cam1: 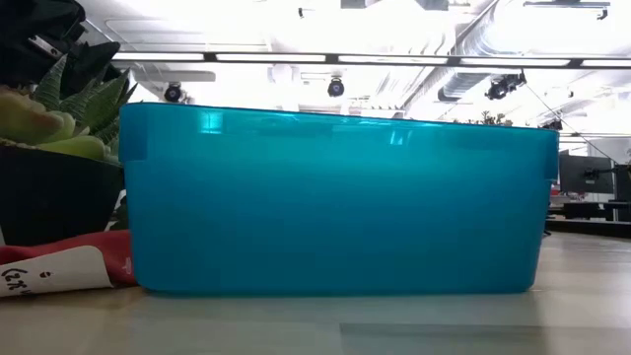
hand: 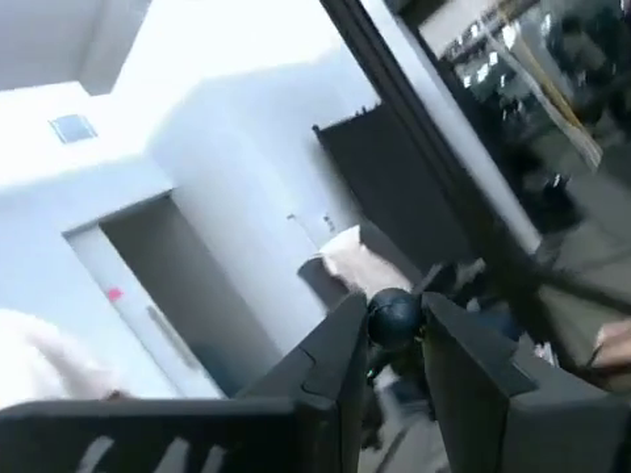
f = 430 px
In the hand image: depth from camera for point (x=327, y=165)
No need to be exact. Roughly 11 feet.
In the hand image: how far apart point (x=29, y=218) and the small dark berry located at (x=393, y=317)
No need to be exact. Roughly 11 feet.
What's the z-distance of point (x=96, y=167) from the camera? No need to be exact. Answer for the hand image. Roughly 11 feet.
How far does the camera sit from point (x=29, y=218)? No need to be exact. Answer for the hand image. Roughly 9 feet.
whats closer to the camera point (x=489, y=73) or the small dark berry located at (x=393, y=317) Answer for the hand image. The small dark berry located at (x=393, y=317).
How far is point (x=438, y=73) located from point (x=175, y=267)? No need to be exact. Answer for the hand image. Roughly 9 feet.
